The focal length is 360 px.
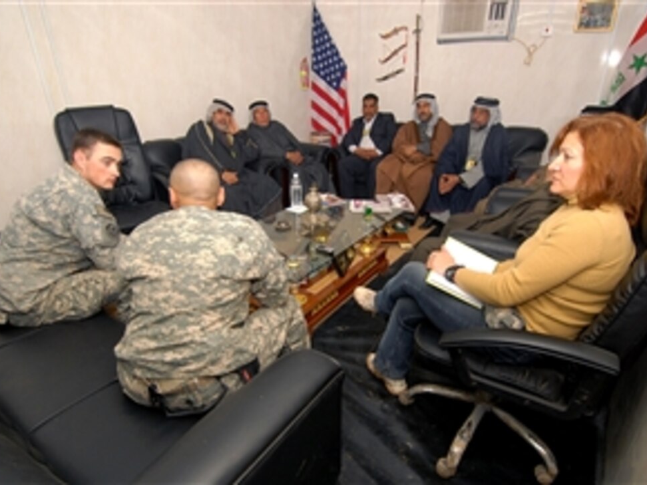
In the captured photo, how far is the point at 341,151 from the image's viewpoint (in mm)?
3905

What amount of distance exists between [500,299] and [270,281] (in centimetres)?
71

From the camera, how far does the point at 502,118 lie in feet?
11.9

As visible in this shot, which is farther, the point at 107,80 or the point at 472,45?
the point at 472,45

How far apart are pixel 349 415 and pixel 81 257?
1304 mm

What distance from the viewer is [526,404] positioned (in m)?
1.02

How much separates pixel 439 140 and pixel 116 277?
305 cm

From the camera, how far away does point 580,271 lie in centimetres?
94

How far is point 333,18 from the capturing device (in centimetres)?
415

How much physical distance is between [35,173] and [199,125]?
4.02ft

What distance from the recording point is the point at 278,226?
7.35ft

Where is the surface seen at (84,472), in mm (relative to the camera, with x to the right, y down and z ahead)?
(-579, 558, 885)

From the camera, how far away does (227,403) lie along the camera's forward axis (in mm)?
740

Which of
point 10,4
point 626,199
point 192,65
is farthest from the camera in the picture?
point 192,65

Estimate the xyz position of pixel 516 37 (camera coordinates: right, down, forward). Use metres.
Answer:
(1.80, -1.91, 3.31)

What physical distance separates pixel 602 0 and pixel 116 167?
3862 mm

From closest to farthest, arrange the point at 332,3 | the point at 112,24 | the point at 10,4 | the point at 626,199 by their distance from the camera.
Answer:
1. the point at 626,199
2. the point at 10,4
3. the point at 112,24
4. the point at 332,3

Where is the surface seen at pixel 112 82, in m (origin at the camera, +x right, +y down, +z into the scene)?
(-1.61, -1.22, 2.77)

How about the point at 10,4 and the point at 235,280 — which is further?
the point at 10,4

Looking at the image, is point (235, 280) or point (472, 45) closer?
point (235, 280)

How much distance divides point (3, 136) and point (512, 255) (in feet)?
10.2

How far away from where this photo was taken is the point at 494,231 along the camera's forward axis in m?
1.86

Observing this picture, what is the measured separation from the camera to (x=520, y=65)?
3374mm
